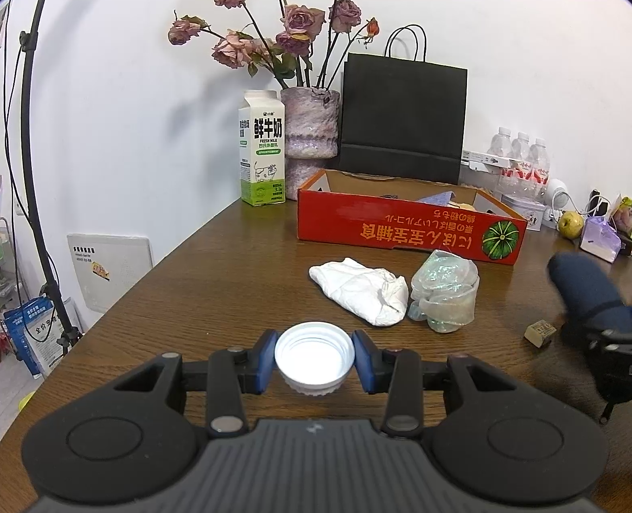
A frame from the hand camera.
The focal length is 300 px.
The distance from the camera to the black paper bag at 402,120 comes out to 54.5cm.
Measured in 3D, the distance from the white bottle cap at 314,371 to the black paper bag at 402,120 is 55.8cm.
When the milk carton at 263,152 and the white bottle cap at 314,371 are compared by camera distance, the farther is the milk carton.
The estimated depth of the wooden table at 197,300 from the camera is 26.8cm.
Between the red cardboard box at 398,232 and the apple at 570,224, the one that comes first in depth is the red cardboard box.
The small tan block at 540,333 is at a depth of 21.1cm.
